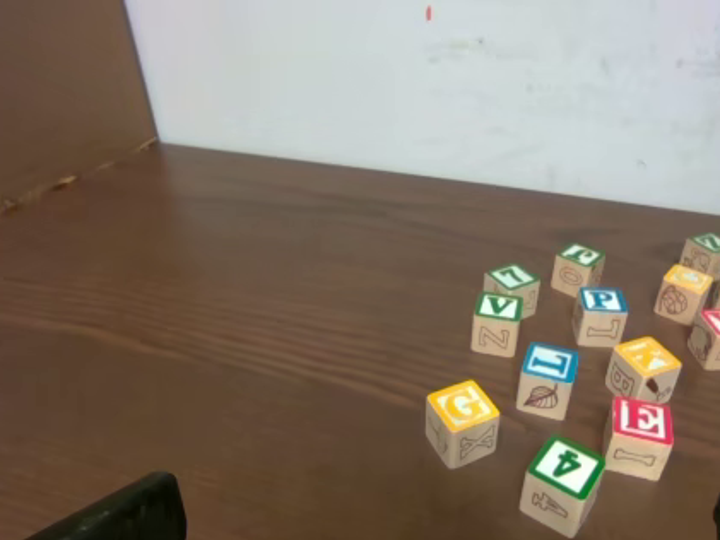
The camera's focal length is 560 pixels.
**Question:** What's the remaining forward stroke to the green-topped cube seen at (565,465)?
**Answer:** Depth-wise, along the approach, the green-topped cube seen at (565,465) lies in front of the fingers by 13.6 cm.

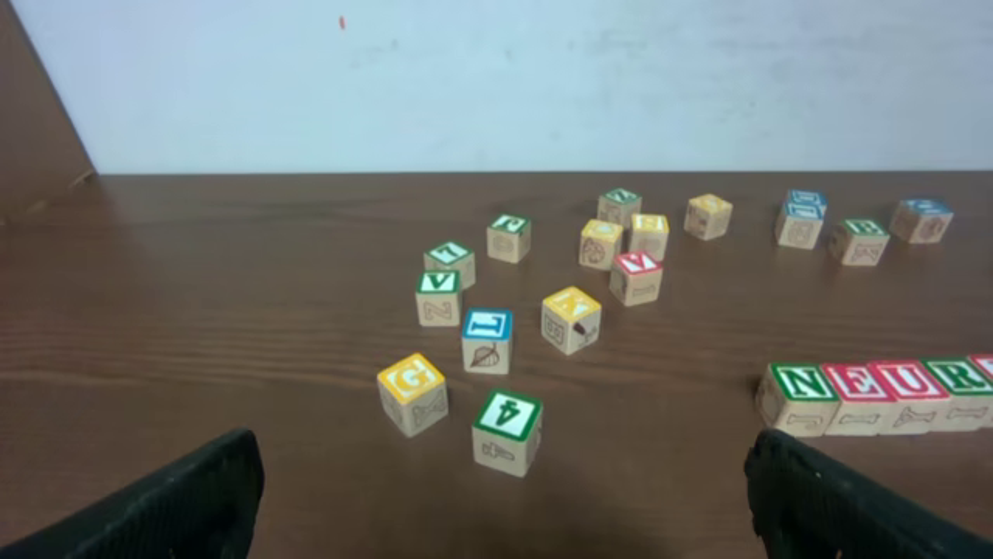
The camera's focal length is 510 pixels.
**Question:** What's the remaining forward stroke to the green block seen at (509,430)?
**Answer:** Depth-wise, along the approach, the green block seen at (509,430) lies in front of the fingers by 12.9 cm.

